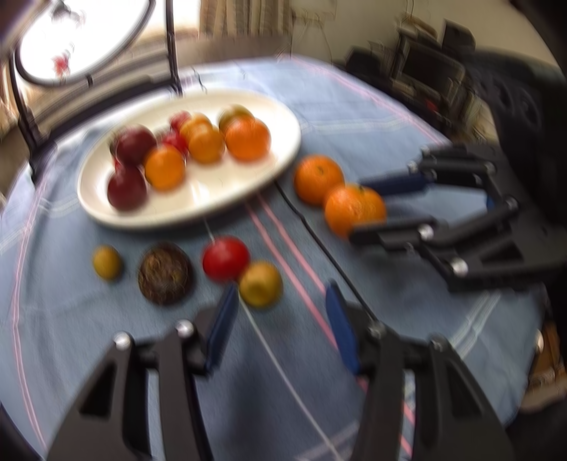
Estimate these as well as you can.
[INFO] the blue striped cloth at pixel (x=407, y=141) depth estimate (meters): 0.285
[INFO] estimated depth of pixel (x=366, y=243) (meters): 0.127
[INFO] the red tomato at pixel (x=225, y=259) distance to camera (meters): 0.127
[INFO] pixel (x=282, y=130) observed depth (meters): 0.224
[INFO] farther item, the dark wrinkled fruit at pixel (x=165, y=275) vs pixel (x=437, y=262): dark wrinkled fruit at pixel (x=165, y=275)
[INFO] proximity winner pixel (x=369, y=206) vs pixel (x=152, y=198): pixel (x=369, y=206)
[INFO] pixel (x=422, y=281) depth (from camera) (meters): 0.147
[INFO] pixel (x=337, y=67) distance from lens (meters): 0.966
